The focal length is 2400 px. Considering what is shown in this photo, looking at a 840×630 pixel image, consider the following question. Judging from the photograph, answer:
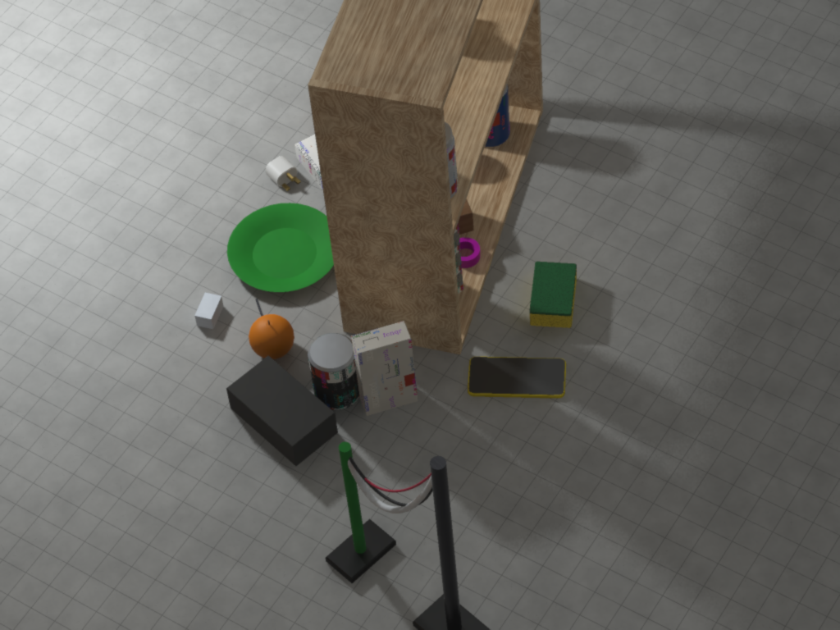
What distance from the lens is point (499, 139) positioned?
4000 mm

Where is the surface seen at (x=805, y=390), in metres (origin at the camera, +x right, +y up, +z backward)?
(0.594, -0.117, -3.699)

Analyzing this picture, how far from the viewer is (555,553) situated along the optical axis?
355.2cm

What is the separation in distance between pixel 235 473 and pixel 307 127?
70.4 cm

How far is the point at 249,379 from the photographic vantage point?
145.94 inches

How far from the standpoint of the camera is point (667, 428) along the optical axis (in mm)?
3673

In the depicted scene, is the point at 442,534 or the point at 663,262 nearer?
the point at 442,534

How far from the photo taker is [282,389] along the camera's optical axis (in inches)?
145.35

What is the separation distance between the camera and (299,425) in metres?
3.650

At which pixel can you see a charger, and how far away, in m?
(282, 172), 3.986 m

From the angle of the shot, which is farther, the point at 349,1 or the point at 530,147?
the point at 530,147

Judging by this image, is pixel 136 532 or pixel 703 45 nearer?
pixel 136 532

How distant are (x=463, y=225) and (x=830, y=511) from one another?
768 mm

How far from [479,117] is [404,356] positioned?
387 millimetres

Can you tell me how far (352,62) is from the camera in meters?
3.377

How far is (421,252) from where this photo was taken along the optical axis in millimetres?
3593

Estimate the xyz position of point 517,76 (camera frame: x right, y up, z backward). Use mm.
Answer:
(162, 398, -4006)

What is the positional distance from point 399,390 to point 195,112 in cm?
72.3
